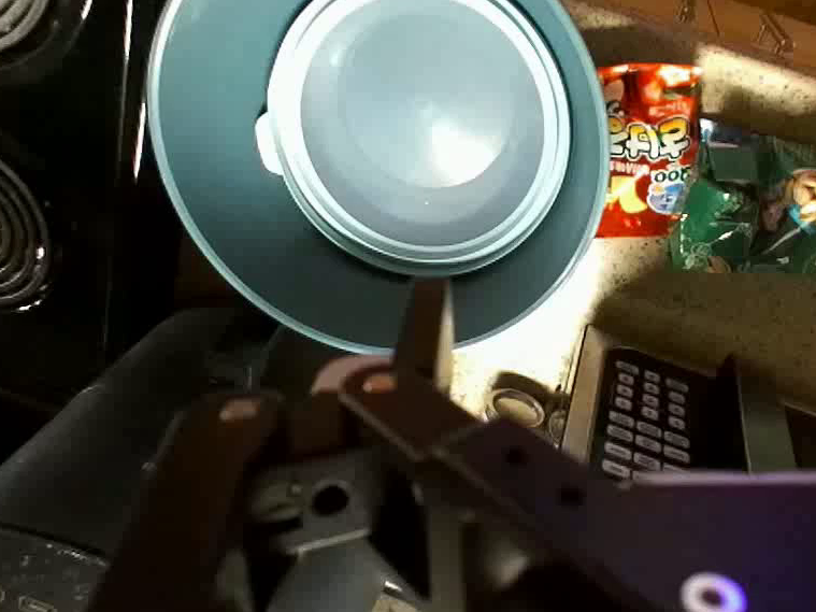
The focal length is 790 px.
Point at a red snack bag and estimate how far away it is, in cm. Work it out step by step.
Pixel: (649, 88)
Endpoints: (648, 235), (650, 63)
Size in the image = √((650 - 648)² + (235 - 63)²) = 172 px
True size ≈ 12.2 cm
Depth = focal length × true size / size in the image = 790 × 12.2 / 172 = 56.0 cm
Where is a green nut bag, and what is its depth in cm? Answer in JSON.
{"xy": [798, 210], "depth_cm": 50.2}
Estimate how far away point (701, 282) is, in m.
0.61
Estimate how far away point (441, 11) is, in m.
0.52
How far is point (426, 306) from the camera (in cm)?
14.3
